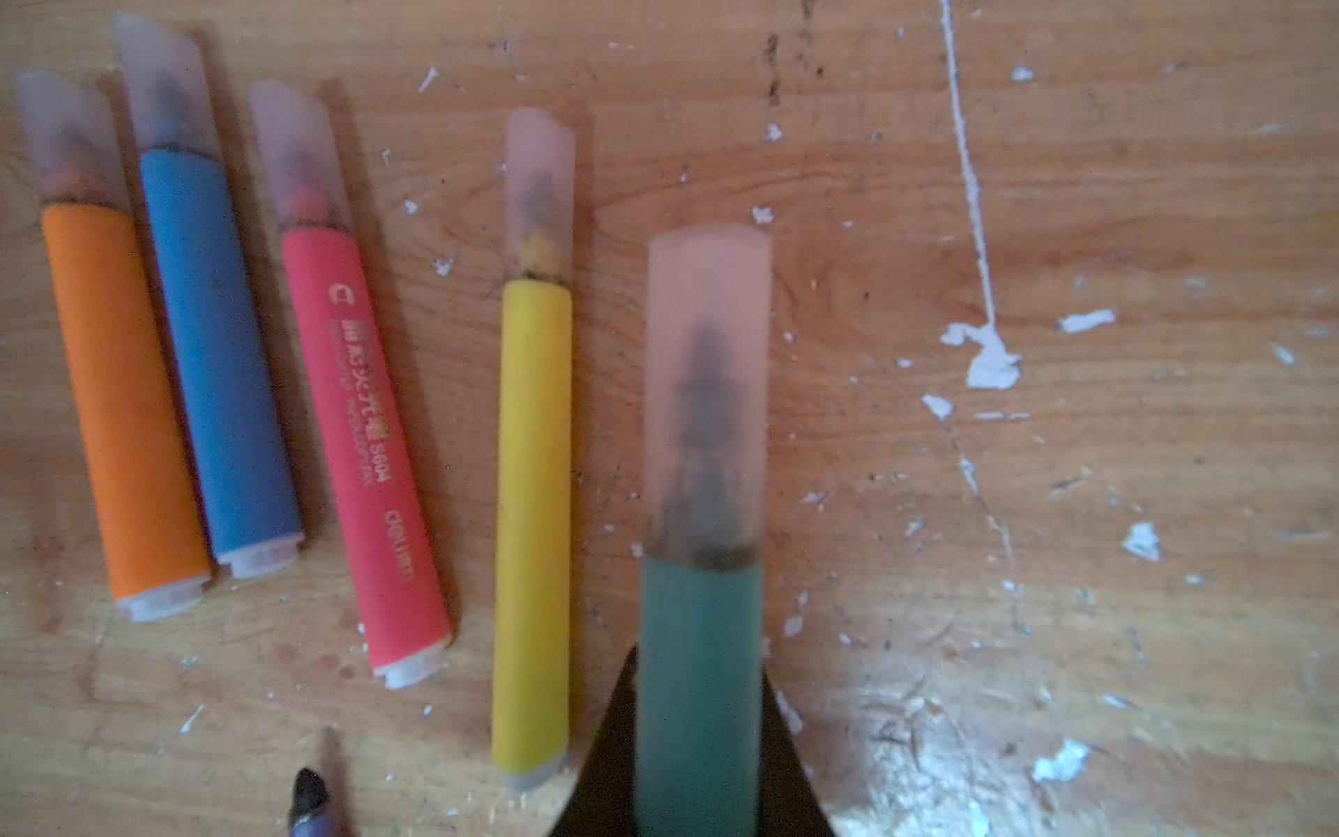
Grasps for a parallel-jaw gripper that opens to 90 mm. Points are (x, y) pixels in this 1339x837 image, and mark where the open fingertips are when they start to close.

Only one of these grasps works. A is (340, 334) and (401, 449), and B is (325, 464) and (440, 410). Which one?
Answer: B

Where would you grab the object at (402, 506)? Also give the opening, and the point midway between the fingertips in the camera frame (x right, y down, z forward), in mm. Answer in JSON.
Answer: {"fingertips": [[313, 413], [428, 367]], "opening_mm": 32, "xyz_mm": [-76, -3, 115]}

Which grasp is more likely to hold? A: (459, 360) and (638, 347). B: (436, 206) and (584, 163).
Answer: A

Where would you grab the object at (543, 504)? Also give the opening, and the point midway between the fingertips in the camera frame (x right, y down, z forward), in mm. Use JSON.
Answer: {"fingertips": [[469, 423], [621, 421]], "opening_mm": 37, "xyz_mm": [-32, 4, 109]}

